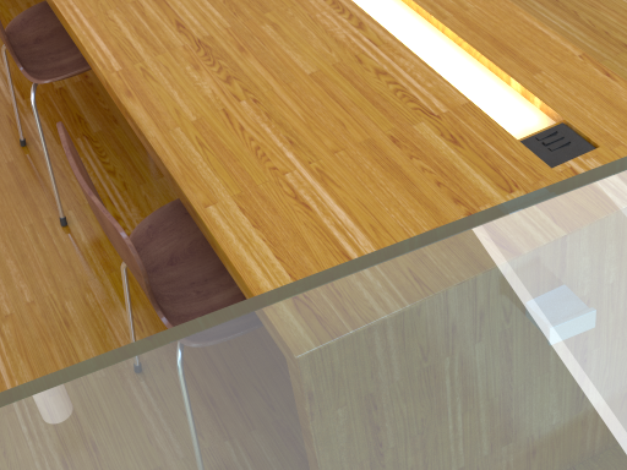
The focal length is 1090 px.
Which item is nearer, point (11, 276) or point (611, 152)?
point (611, 152)

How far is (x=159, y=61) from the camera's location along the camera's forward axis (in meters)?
2.14

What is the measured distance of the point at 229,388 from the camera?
144 centimetres

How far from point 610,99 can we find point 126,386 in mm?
982

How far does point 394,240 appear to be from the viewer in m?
1.68

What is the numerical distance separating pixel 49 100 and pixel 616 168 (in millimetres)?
2104

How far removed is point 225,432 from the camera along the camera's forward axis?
149 cm

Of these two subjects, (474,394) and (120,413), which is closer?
(120,413)

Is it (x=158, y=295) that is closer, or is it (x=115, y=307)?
(x=158, y=295)

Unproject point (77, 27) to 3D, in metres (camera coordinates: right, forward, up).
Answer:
(-0.50, 2.29, 0.44)

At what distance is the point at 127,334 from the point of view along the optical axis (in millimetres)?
2440

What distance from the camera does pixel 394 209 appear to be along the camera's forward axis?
5.68 feet

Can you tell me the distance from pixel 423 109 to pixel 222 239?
1.46 feet

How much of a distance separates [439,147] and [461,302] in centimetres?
39

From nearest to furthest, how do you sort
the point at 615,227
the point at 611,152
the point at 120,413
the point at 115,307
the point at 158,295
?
the point at 120,413
the point at 615,227
the point at 611,152
the point at 158,295
the point at 115,307

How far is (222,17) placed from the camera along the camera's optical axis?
2.23 metres

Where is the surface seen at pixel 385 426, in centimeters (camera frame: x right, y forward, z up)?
(10, 162, -28)

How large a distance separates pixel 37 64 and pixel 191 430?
4.77ft

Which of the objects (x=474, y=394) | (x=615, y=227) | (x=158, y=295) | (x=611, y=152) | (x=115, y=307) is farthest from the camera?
(x=115, y=307)

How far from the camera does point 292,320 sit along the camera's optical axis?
55.4 inches

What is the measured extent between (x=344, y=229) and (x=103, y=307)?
3.23 ft

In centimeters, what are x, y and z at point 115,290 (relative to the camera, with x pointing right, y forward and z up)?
(-47, 255, -13)

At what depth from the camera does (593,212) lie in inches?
59.4
